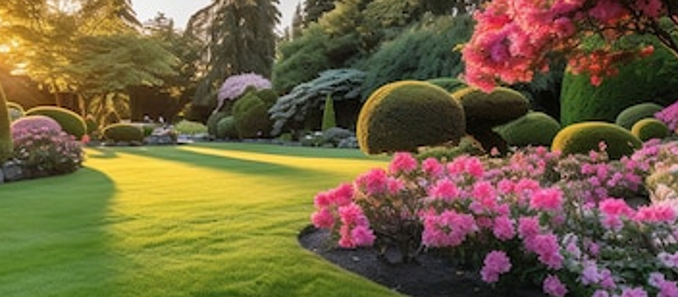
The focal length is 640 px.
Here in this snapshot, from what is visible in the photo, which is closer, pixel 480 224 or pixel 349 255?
pixel 480 224

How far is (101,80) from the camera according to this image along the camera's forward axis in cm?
2879

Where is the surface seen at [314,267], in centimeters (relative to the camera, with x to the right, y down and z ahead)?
(-16, 75, 404)

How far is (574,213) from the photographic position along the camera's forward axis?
3907 millimetres

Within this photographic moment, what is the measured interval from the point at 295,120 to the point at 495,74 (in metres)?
19.3

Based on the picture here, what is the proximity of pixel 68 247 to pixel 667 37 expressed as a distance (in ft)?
22.2

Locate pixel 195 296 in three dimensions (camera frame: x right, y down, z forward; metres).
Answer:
(-0.81, 0.83, 3.54)

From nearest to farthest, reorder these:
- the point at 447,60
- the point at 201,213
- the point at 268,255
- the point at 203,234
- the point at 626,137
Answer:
the point at 268,255 → the point at 203,234 → the point at 201,213 → the point at 626,137 → the point at 447,60

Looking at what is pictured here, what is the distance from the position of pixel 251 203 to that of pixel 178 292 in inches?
123

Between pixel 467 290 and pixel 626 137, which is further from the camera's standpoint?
pixel 626 137

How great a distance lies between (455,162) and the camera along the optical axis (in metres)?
5.08

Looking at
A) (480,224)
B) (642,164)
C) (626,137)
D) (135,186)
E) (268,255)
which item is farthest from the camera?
(626,137)

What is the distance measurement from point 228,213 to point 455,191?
9.63 ft

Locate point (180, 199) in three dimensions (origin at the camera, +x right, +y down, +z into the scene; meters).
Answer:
(-1.83, 0.59, 7.21)

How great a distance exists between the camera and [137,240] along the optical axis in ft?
16.2

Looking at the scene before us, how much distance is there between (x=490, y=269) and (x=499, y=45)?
4478mm

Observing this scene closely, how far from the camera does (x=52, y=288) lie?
3598mm

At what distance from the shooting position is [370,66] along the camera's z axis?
85.5 ft

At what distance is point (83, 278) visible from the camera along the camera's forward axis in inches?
150

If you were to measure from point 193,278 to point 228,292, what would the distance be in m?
0.32

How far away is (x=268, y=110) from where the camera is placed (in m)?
27.2

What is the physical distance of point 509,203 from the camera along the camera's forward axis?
399 centimetres

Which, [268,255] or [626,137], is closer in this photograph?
[268,255]
